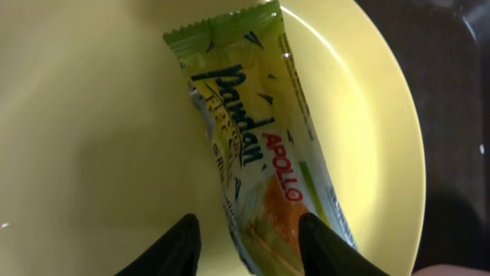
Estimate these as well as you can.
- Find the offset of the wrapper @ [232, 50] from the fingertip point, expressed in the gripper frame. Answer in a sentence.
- To land the fingertips on the wrapper, translate the gripper 0.5 cm to the left, 6.1 cm up and 2.8 cm forward.
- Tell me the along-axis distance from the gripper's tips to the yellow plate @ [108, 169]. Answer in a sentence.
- Measured along the approach axis, the fingertips are short of the yellow plate by 0.7 cm.
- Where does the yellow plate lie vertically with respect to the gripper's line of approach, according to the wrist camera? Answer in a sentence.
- The up/down offset of the yellow plate from the tool axis, in the end effector's frame, is 2.1 cm up.
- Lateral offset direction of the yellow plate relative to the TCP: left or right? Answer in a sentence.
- The yellow plate is positioned to the gripper's left.
